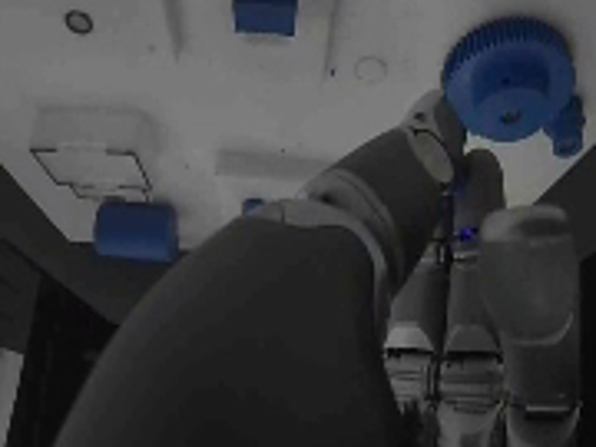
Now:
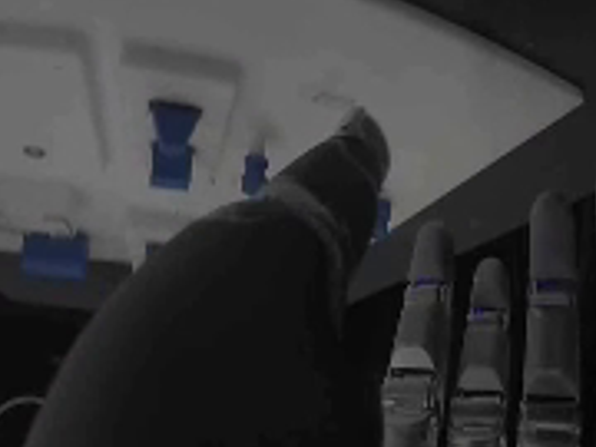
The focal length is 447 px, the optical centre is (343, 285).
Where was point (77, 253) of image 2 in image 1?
[161, 230]
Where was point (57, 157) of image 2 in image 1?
[110, 28]
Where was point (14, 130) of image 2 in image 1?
out of view
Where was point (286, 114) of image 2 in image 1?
out of view
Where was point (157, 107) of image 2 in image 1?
out of view
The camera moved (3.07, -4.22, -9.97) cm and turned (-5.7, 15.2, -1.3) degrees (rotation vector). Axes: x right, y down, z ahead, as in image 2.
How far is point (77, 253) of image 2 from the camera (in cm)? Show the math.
Match in image 1: (161, 230)
Lens distortion: too large to triangulate
Estimated depth ≈ 35.0 cm
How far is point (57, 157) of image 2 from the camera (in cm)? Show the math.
Match in image 1: (110, 28)
Lens distortion: too large to triangulate
Estimated depth ≈ 21.6 cm
